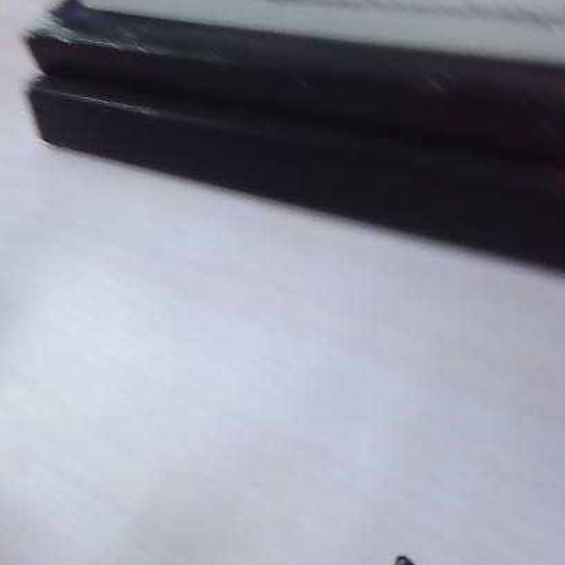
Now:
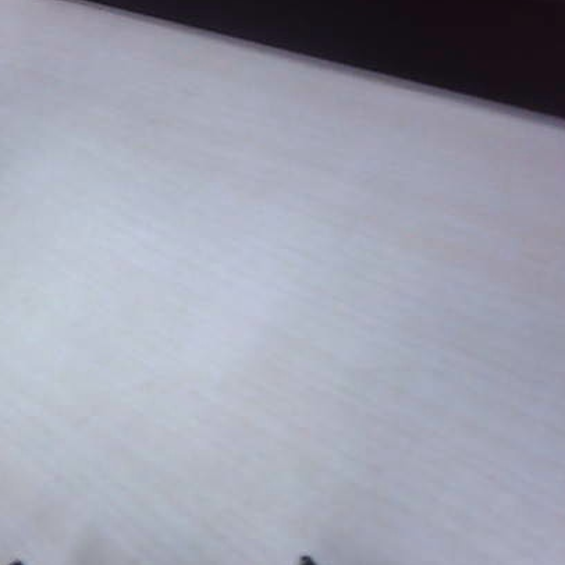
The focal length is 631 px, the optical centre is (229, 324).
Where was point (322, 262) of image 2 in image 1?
[290, 365]
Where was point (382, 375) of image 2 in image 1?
[339, 450]
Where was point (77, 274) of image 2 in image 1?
[101, 383]
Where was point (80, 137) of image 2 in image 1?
[93, 269]
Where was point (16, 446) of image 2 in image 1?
[66, 521]
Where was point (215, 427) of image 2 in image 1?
[218, 497]
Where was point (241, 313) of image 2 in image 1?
[232, 408]
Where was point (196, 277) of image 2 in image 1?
[196, 381]
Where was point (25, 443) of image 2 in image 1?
[73, 519]
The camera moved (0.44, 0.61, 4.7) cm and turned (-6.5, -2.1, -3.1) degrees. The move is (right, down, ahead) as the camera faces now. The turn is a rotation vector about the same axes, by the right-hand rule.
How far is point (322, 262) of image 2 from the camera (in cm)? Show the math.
In image 1: (290, 365)
Lens distortion: small
Corrected for the turn = (290, 365) rotated by (6.5, 2.1, 3.1) degrees = (313, 297)
Parallax in y = 297 - 262 = 35 px
Pixels from centre = 297 - 324 = -27 px
Depth = (focal length * move down - pixels from centre * move ahead) / parallax = (631 * 0.61 - (-27) * 4.7) / 35 = (384.91 - (-126.9)) / 35 = 511.81 / 35 = 14.6 cm
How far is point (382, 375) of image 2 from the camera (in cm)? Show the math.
In image 1: (339, 450)
Lens distortion: small
Corrected for the turn = (339, 450) rotated by (6.5, 2.1, 3.1) degrees = (356, 384)
Parallax in x = 356 - 382 = -26 px
Pixels from centre = 356 - 229 = 127 px
Depth = (focal length * move right - pixels from centre * move ahead) / parallax = (631 * 0.44 - 127 * 4.7) / (-26) = (277.64 - 596.9) / (-26) = -319.26 / (-26) = 12.3 cm
